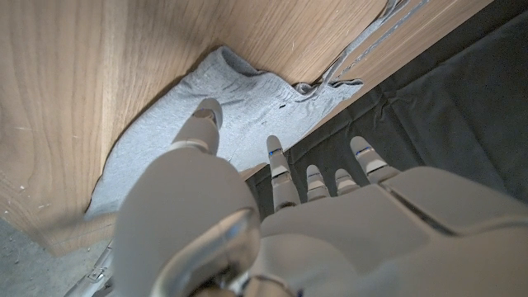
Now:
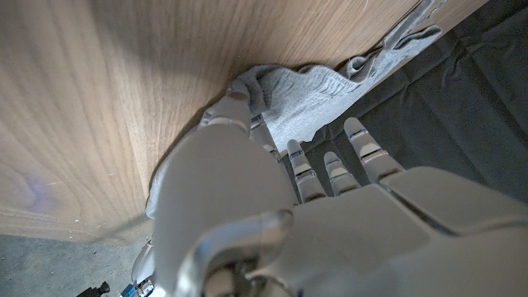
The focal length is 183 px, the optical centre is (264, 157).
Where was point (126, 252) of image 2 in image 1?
[58, 265]
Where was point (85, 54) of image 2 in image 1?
[89, 24]
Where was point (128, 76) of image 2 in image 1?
[114, 48]
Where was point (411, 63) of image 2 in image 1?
[352, 106]
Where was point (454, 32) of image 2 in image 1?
[379, 87]
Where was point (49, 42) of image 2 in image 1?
[69, 11]
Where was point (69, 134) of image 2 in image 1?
[55, 82]
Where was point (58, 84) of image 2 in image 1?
[64, 39]
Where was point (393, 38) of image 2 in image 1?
[327, 76]
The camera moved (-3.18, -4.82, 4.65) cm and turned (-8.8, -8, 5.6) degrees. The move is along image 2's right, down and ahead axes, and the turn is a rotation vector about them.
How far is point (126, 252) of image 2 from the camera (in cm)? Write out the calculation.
In image 1: (58, 265)
Lens distortion: small, but non-square pixels can throw off triangulation
Depth by eye ≈ 70.4 cm
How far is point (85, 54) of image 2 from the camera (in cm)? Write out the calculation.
In image 1: (89, 24)
Lens distortion: small, but non-square pixels can throw off triangulation
Depth by eye ≈ 7.5 cm
